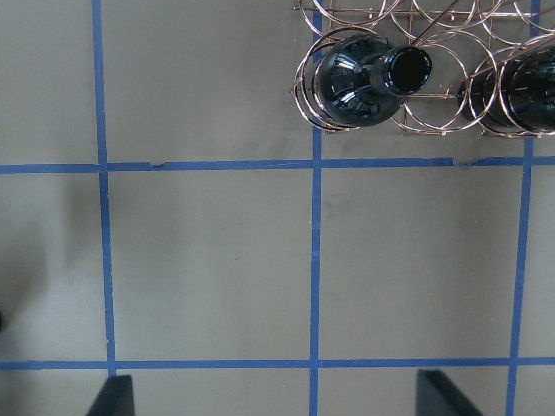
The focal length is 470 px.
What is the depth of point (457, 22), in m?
0.507
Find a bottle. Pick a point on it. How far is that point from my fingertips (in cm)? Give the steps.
Where the fingertips would meet: at (271, 379), depth: about 16.0 cm
Bottle: at (365, 77), depth: about 33.0 cm
Ahead = object depth - fingertip depth = 33.0 - 16.0 = 17.0 cm
Right of the fingertips: about 7.9 cm
Down from the fingertips: about -15.3 cm
Total distance = sqrt(ahead^2 + right^2 + down^2) = sqrt(17.0^2 + 7.9^2 + (-15.3)^2) = 24.2 cm
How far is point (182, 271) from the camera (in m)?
0.550
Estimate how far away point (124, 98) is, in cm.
52.5
